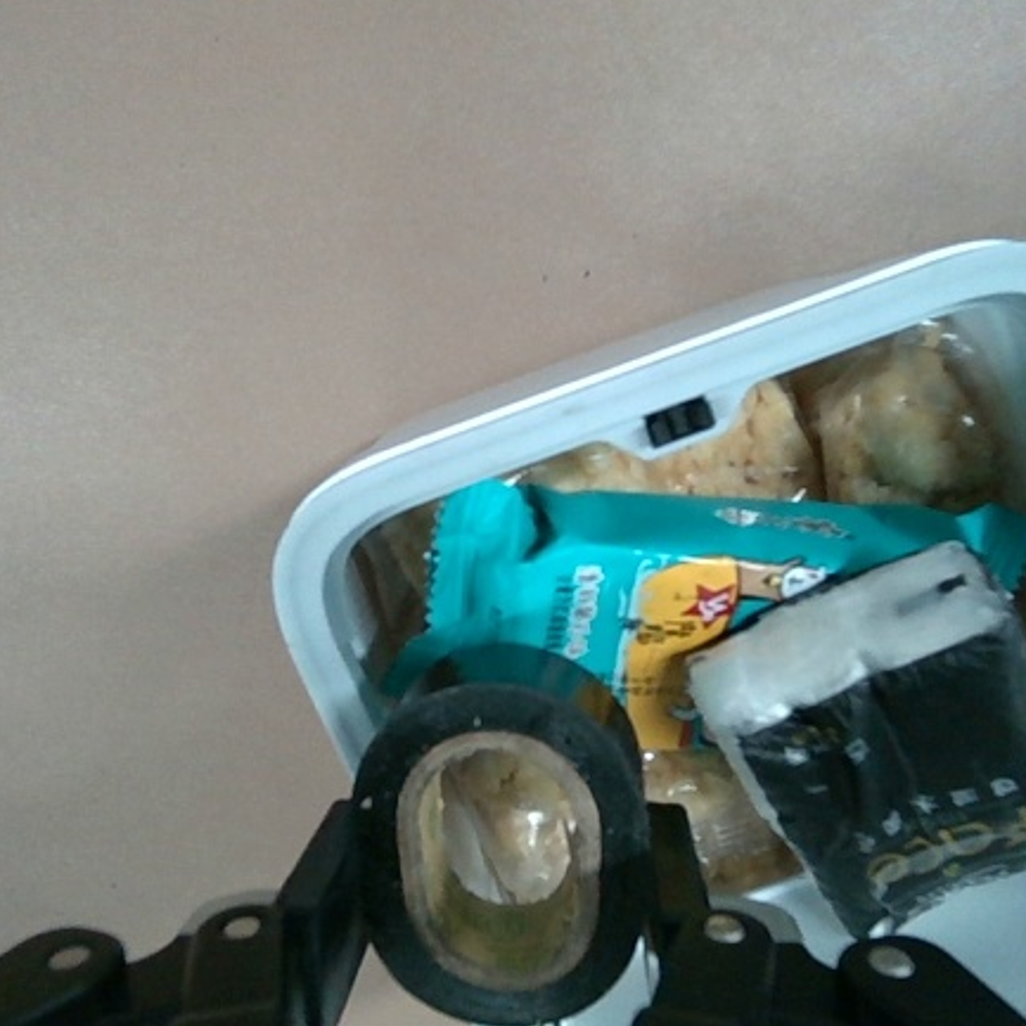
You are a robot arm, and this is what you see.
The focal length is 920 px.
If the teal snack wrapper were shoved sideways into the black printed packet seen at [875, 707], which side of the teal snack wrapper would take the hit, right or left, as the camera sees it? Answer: Right
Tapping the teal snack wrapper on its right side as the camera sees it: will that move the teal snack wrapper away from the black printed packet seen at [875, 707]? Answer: Yes
